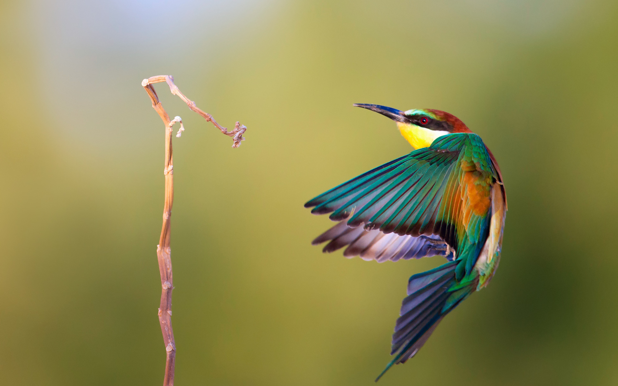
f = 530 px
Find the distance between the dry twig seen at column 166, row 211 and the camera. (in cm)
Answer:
29.4 cm
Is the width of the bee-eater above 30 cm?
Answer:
No
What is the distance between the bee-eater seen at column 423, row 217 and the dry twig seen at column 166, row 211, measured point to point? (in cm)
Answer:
17.4 cm
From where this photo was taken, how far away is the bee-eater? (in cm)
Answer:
36.6 cm
